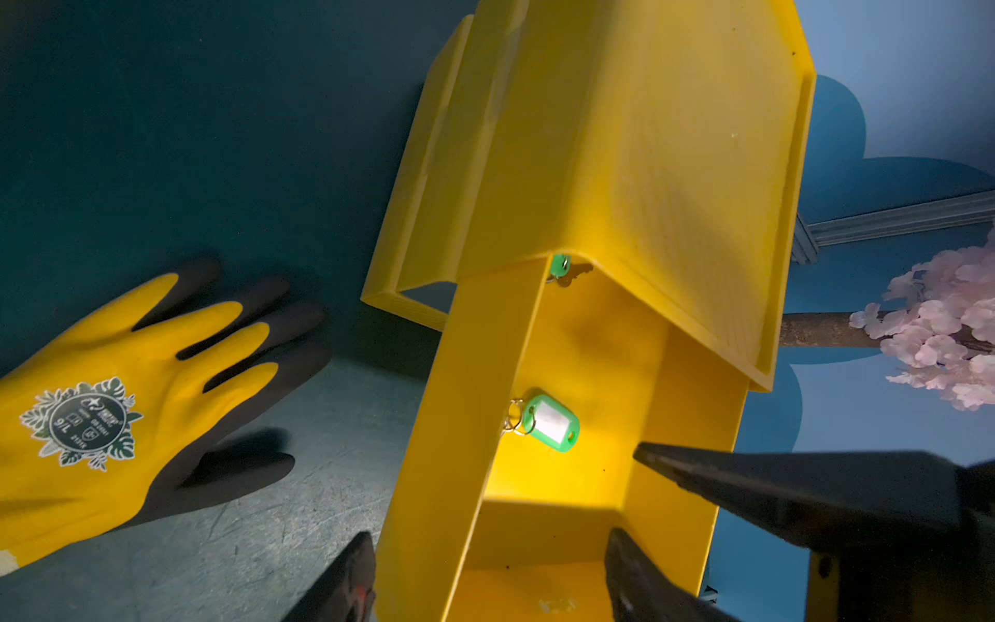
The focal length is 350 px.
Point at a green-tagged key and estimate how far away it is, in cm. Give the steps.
Location: (551, 422)
Edges: (542, 441), (560, 404)
Size in the image = sqrt((560 - 542)**2 + (441 - 404)**2) = 41 px
True size ~ 2.2 cm
Depth = focal length * true size / size in the image = 350 * 2.2 / 41 = 18.8 cm
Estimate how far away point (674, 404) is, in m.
0.237
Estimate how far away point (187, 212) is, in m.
0.216
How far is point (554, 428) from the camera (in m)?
0.196
